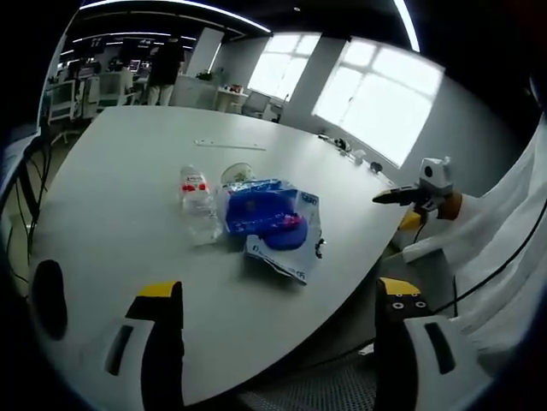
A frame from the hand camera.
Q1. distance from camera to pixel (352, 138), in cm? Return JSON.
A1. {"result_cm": 242.0}

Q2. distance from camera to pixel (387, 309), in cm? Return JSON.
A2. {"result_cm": 6.7}

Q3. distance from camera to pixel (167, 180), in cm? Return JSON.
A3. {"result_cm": 33.3}

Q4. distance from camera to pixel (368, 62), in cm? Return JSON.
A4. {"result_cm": 192.5}

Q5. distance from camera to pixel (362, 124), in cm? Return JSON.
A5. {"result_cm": 228.8}

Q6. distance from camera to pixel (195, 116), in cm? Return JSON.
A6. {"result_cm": 76.8}

